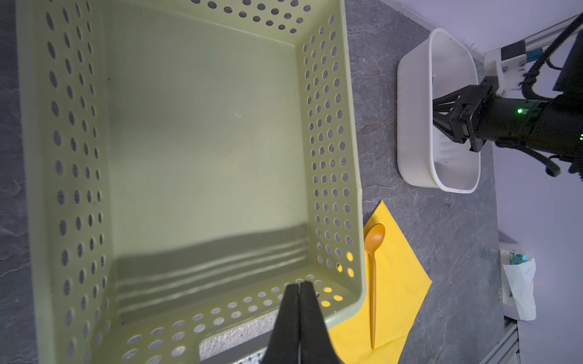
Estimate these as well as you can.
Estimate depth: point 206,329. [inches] 6.5
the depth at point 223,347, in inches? 5.8
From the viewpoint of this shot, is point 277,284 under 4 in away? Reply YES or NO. NO
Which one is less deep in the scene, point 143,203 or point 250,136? point 143,203
